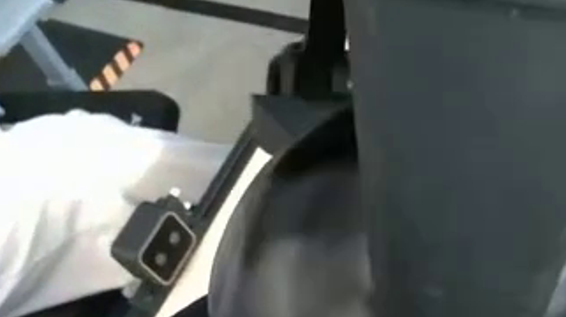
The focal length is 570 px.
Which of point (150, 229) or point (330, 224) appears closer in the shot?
point (330, 224)

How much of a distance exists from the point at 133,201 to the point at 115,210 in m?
0.02

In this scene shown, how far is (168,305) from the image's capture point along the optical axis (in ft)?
1.40

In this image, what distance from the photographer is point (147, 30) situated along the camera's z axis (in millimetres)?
2071

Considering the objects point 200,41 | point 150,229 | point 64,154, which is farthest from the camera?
point 200,41

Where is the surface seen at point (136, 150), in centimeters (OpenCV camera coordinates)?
(-16.0, -0.7, 67.0)

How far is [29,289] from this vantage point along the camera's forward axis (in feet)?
2.35

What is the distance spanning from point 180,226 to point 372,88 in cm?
38.8

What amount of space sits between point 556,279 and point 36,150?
0.67m

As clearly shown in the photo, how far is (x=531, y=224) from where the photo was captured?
0.168ft

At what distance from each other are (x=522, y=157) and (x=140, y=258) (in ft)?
1.22

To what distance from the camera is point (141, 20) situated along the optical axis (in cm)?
211.3

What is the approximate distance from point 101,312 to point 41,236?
15.3 cm

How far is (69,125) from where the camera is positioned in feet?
2.21

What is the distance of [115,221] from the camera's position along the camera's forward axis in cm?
66.9

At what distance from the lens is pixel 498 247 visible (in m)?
0.05

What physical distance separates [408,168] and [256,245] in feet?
0.10

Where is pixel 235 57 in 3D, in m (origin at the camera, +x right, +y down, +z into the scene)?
(-0.143, -0.316, 1.885)

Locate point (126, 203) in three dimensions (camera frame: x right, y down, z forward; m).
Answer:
(-0.172, 0.051, 0.663)

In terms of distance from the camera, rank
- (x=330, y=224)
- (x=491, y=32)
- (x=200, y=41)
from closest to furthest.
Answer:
(x=491, y=32) < (x=330, y=224) < (x=200, y=41)

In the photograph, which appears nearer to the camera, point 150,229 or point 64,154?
point 150,229

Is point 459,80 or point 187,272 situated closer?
point 459,80

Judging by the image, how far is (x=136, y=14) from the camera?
2.14 meters
